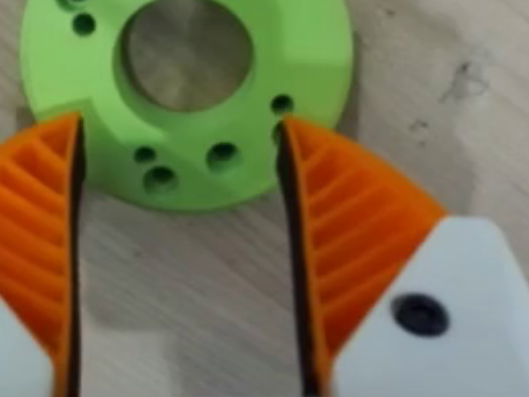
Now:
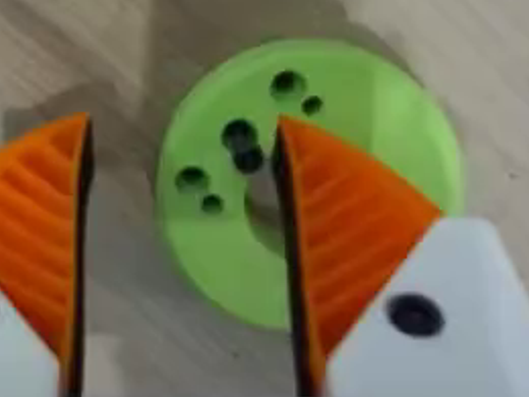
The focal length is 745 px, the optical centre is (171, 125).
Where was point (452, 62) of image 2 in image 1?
out of view
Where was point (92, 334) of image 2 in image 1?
out of view
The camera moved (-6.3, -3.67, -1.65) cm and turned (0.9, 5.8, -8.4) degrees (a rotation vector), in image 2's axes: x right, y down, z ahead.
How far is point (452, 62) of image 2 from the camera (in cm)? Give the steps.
In image 1: out of view, so can't triangulate
Estimated depth ≈ 22.3 cm
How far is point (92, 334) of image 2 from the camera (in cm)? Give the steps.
In image 1: out of view, so can't triangulate
Estimated depth ≈ 24.9 cm
